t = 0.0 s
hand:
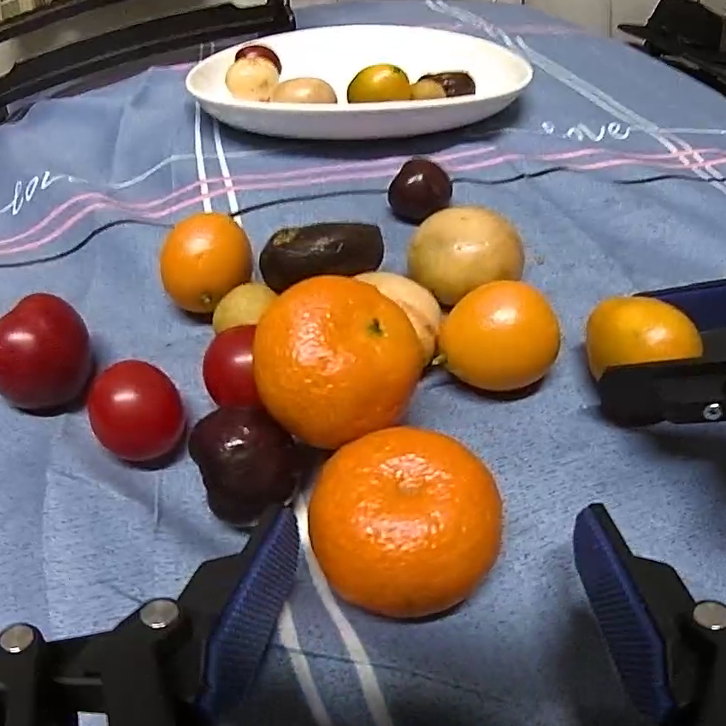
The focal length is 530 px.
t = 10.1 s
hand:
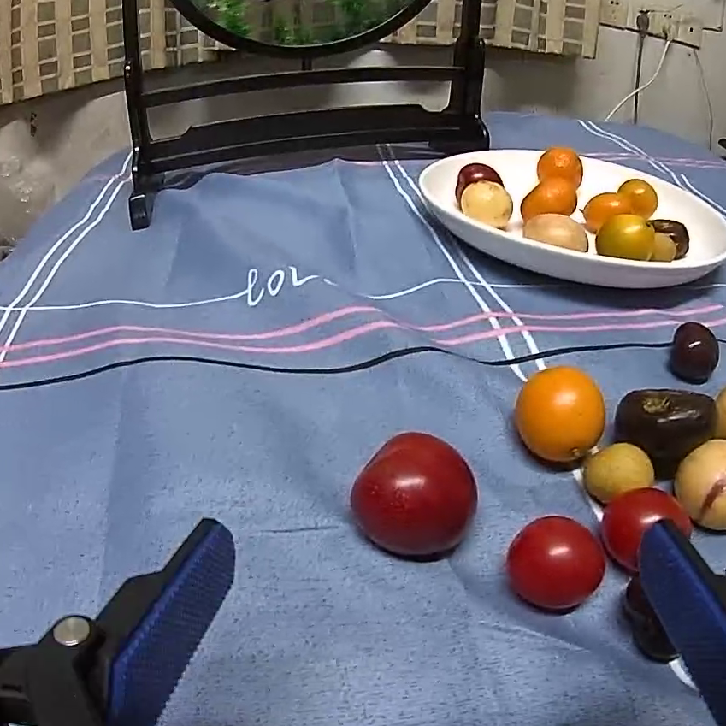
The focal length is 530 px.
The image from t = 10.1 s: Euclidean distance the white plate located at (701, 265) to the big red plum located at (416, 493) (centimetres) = 24.7
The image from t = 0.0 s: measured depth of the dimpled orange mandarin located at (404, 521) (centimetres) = 10.4
